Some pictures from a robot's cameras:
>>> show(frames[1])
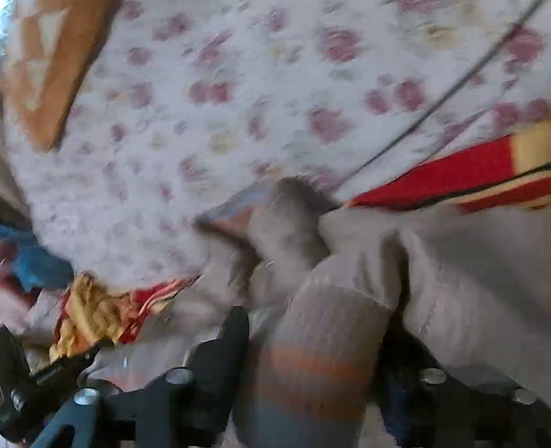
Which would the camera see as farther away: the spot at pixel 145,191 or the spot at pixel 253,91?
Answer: The spot at pixel 145,191.
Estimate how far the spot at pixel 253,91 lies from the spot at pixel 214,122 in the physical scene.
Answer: 6 centimeters.
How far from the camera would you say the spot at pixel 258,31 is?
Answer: 23 centimeters.
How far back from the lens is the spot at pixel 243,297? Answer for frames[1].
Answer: 31 centimeters.
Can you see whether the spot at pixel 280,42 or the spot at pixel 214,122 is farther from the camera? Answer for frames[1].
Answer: The spot at pixel 214,122.
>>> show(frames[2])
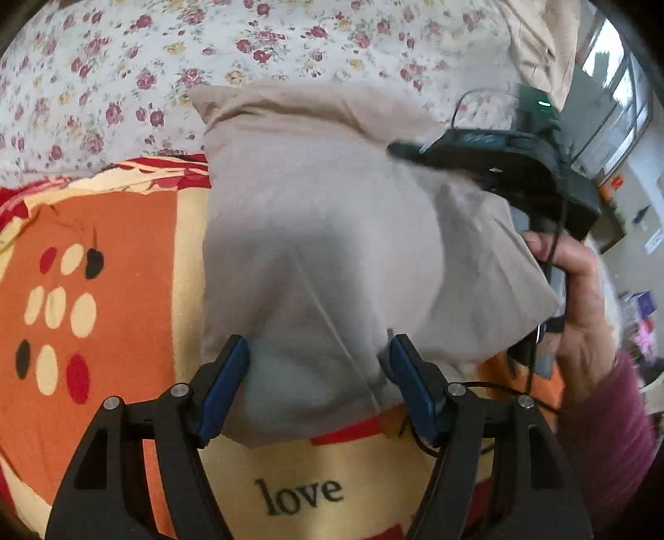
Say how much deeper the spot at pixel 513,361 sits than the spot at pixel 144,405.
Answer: 15 centimeters.
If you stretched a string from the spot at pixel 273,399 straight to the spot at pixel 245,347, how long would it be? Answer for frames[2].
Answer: 3 centimeters.
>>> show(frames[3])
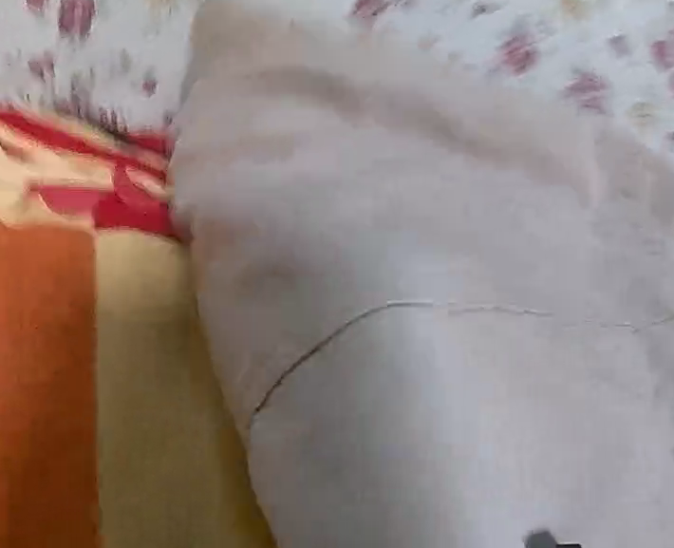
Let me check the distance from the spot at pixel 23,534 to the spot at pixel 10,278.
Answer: 10 centimeters.
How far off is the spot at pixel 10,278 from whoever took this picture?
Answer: 21 centimeters.
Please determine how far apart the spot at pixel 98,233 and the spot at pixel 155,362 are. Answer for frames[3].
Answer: 8 centimeters.
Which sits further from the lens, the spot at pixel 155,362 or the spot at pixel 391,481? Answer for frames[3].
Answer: The spot at pixel 155,362.
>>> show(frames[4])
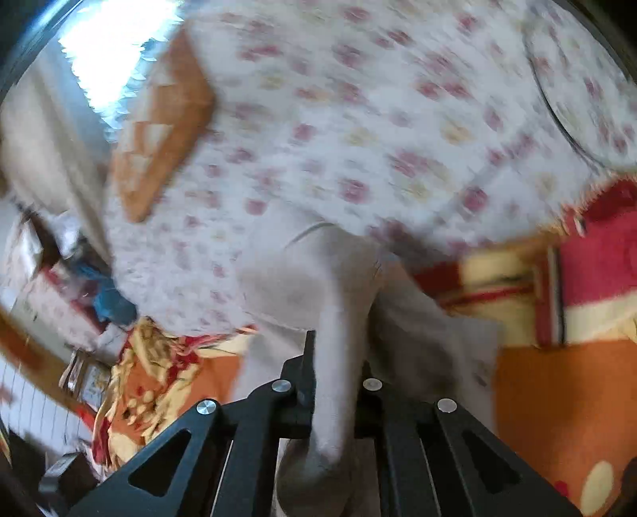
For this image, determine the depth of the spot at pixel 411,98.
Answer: 19 centimeters.
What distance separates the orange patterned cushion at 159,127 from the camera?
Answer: 29 centimeters.
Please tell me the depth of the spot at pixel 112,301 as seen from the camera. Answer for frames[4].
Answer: 84 centimeters.
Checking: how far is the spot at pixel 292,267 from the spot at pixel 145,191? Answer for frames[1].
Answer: 26 centimeters.
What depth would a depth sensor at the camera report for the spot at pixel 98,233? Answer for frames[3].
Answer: 24 centimeters.
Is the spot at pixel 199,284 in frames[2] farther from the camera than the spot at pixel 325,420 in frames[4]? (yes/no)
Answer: Yes.
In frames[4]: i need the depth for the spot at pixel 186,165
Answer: 33 centimeters.
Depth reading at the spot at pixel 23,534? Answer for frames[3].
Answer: 14 centimeters.
